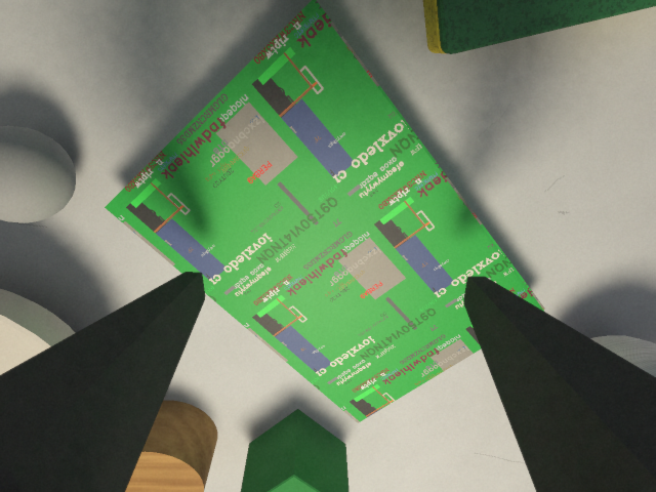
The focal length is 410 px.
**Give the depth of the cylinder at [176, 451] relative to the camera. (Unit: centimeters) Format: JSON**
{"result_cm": 22.9}

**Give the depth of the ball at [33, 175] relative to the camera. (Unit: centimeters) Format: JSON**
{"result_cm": 15.8}

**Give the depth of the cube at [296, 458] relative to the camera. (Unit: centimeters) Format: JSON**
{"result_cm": 22.9}

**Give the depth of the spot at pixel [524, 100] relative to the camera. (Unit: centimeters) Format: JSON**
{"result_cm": 18.1}

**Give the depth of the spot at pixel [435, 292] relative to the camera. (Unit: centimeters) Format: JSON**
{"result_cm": 20.4}

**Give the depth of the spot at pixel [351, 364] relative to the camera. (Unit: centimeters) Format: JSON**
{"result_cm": 22.3}

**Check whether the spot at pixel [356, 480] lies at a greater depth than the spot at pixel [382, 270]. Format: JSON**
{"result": true}

